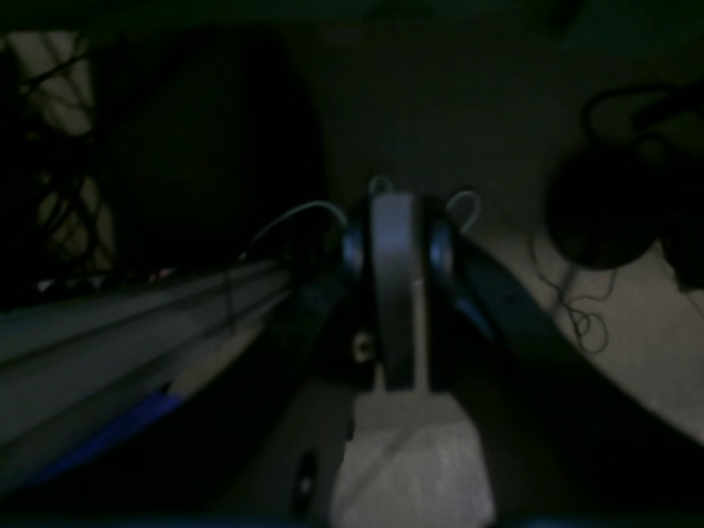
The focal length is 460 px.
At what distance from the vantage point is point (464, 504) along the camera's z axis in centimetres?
91.9

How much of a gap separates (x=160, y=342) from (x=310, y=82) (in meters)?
0.64

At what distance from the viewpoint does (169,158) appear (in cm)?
85.1

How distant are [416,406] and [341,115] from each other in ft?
1.89

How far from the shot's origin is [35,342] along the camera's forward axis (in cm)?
20.8

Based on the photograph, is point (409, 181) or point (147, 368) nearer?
point (147, 368)

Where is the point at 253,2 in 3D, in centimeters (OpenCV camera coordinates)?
(-6.1, -16.6, 30.2)

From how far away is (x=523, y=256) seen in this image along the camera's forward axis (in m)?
0.85

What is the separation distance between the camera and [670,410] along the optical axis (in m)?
0.87

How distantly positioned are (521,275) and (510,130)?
0.903 feet

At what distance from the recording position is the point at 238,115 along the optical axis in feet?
2.76

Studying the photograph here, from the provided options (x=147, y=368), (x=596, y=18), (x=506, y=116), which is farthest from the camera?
(x=506, y=116)

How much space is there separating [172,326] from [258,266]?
23.0cm

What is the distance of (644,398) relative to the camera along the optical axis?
866mm

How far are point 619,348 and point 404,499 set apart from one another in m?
0.53

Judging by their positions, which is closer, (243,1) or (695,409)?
(243,1)

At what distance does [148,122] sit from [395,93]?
43.3cm

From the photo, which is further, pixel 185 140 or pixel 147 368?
pixel 185 140

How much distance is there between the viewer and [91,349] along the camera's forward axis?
0.24 m

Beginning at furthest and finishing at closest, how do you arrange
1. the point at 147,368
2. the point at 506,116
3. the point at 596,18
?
the point at 506,116 > the point at 147,368 > the point at 596,18

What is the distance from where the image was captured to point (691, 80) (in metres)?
0.80

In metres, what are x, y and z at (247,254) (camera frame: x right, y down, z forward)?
(-0.182, -0.016, 0.858)

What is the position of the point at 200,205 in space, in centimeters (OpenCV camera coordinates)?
(-26.1, -10.4, 85.6)
